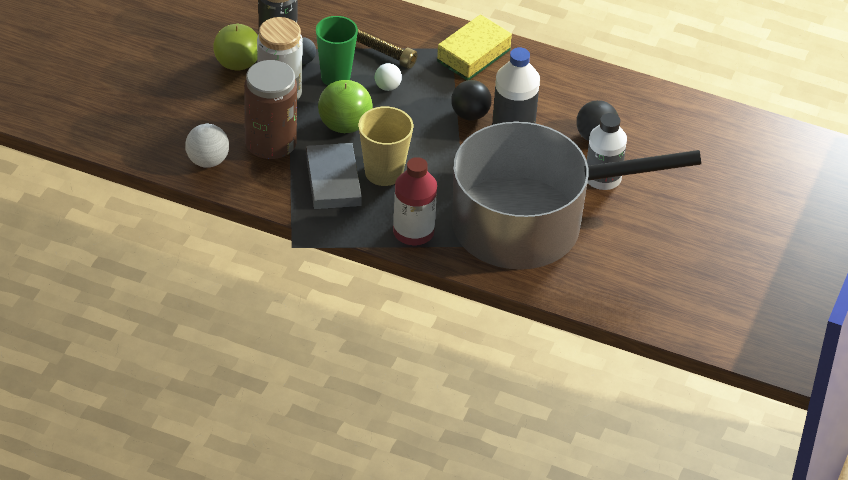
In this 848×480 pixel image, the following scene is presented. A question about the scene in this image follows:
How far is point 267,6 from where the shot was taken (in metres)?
4.093

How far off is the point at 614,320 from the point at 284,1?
753mm

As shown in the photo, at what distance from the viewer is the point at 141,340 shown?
4.692 m

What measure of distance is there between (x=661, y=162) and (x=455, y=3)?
62.48 inches

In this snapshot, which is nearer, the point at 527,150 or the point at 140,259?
the point at 527,150

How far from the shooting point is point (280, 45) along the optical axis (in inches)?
157.22

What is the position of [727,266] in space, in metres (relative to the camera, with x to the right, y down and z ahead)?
(0.453, 0.040, 3.890)

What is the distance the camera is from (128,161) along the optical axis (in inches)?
157.15

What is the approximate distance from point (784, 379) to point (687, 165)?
0.354 metres

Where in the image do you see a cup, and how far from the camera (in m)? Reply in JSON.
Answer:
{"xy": [336, 47], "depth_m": 4.052}

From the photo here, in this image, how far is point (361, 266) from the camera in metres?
4.841

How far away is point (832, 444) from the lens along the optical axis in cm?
413.1

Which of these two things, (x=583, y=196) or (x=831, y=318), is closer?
(x=831, y=318)

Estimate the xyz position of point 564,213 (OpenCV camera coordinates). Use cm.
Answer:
(20.5, -3.9, 381.0)

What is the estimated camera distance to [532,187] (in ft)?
13.065

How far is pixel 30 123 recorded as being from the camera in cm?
404.0

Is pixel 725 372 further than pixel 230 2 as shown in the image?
No

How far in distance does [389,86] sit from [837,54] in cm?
150.6
